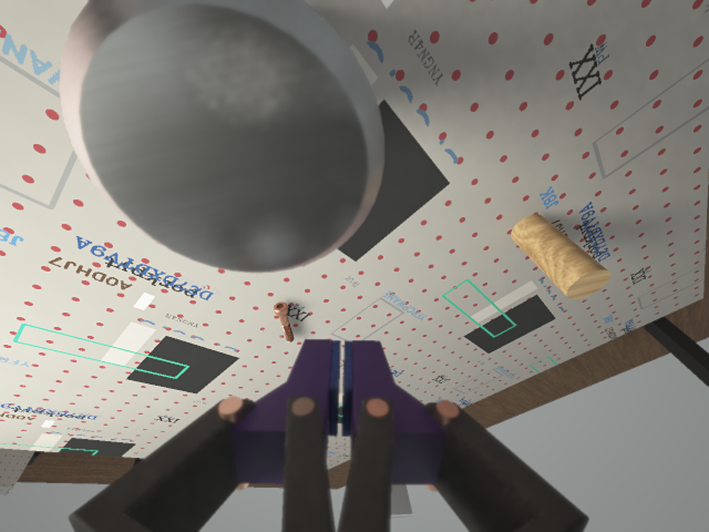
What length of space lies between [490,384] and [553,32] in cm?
48.4

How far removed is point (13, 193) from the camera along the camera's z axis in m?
0.168

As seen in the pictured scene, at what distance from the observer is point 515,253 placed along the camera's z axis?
27.2 centimetres

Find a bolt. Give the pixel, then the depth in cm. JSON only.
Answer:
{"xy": [281, 311], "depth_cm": 25.8}

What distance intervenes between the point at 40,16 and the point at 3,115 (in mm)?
57

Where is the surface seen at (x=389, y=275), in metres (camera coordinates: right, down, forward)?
(0.033, 0.009, 0.265)

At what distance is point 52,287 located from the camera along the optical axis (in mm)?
217

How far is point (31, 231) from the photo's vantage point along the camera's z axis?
185mm

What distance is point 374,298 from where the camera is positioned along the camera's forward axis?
0.285 m

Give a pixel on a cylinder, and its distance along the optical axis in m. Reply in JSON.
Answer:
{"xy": [559, 257], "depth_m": 0.208}

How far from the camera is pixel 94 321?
9.73 inches

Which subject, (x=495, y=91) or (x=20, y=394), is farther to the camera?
(x=20, y=394)

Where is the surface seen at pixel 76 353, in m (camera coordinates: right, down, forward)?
(-0.268, 0.084, 0.271)

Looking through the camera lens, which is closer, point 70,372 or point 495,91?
point 495,91

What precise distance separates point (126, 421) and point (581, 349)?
674mm

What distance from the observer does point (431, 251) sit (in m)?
0.253

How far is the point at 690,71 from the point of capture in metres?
0.182

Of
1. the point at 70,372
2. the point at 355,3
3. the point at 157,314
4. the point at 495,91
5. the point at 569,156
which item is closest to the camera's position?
the point at 355,3

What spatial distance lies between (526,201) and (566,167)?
34mm

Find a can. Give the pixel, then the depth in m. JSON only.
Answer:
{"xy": [224, 126], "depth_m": 0.044}
